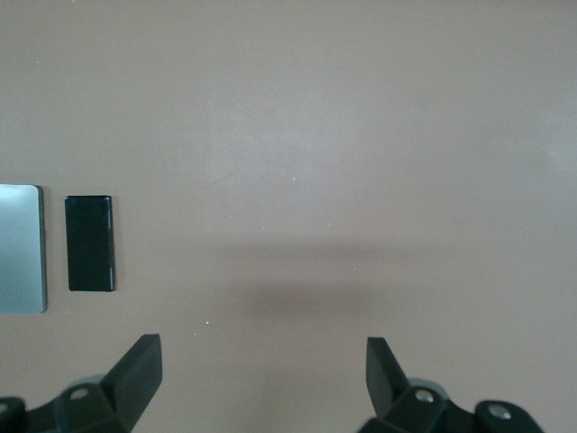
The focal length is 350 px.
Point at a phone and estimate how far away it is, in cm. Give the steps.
Pixel: (88, 212)
Endpoints: (87, 196), (92, 290)
Span in the image = √((92 - 87)² + (290 - 196)²) = 94 px
Real span ≈ 15.6 cm
Depth = focal length · real span / span in the image = 350 · 15.6 / 94 = 58.1 cm
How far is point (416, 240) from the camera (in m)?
0.567
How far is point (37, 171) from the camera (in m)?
0.558
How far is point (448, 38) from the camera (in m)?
0.538
